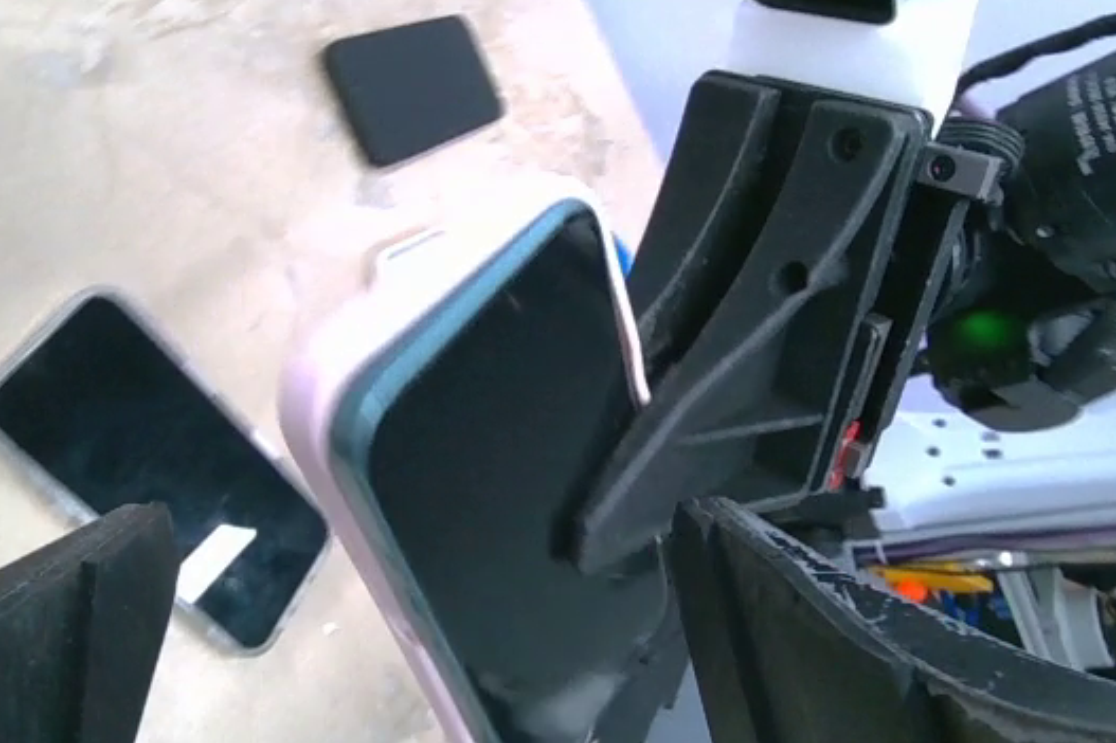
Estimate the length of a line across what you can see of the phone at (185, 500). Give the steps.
Actual size ≈ 14.8 cm
Edge pixels: (31, 341), (290, 609)
Size in pixels = √((290 − 31)² + (609 − 341)²) = 373 px
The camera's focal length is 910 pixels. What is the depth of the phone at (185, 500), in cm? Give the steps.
Distance = focal length × actual size / size in pixels = 910 × 14.8 / 373 = 36.1 cm
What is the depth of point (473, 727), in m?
0.193
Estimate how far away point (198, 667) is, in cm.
35.3
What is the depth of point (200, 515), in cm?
35.8
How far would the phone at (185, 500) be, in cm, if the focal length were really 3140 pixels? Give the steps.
Distance = focal length × actual size / size in pixels = 3140 × 14.8 / 373 = 124.6 cm
